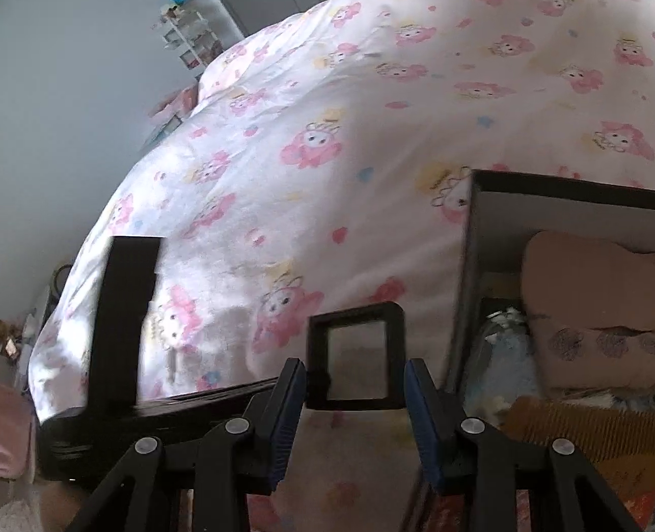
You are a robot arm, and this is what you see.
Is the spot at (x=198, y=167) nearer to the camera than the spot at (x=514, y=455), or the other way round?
the spot at (x=514, y=455)
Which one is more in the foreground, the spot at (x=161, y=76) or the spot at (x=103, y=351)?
the spot at (x=103, y=351)
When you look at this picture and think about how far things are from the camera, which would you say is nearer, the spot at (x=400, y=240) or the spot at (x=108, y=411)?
the spot at (x=108, y=411)
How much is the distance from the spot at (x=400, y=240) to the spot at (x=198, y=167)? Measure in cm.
~43.3 cm
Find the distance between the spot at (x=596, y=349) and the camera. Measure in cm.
~11.1 cm
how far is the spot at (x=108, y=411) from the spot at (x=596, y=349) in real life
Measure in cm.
~22.3 cm
